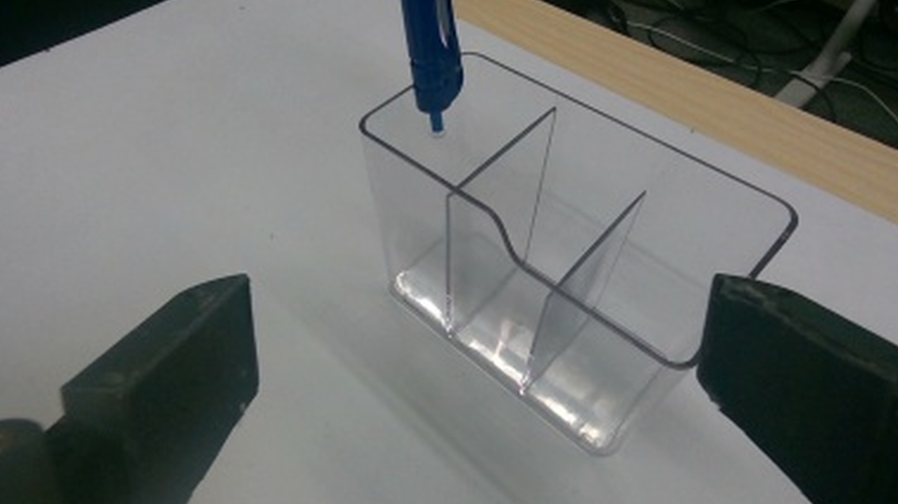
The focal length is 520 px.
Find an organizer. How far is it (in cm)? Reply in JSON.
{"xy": [564, 229], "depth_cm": 22.6}
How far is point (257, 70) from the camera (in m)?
0.372
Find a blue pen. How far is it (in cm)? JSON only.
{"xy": [428, 15], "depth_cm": 14.6}
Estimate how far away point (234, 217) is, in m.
0.289
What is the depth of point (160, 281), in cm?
26.4
